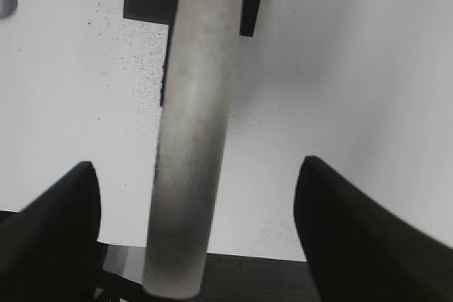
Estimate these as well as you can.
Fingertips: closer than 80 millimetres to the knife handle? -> Yes.
